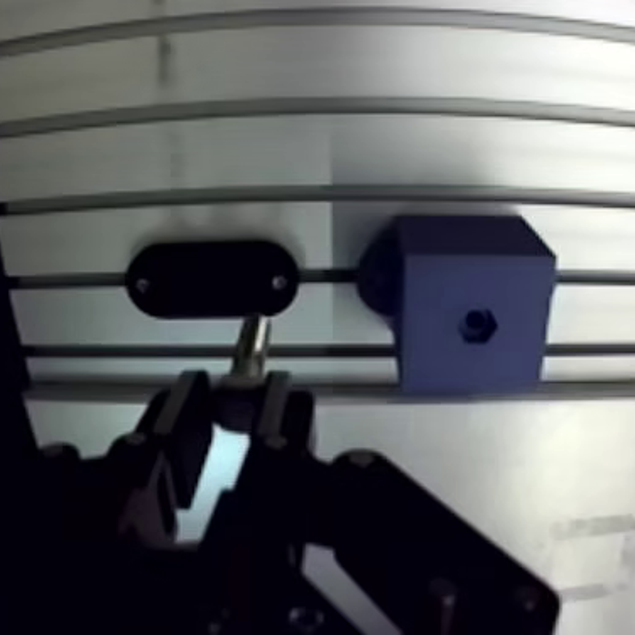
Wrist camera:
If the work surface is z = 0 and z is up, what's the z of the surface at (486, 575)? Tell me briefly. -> Its height is 28.4cm.
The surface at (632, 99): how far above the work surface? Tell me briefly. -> It's 0.0cm up.
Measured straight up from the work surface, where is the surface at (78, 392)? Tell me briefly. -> Its height is 0.0cm.
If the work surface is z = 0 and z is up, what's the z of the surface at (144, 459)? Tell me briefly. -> Its height is 25.1cm.
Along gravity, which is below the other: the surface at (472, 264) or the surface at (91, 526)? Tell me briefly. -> It's the surface at (472, 264).
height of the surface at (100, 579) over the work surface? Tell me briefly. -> It's 29.2cm up.
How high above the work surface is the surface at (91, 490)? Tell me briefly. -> It's 26.8cm up.
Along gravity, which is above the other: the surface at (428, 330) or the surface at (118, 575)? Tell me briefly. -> It's the surface at (118, 575).
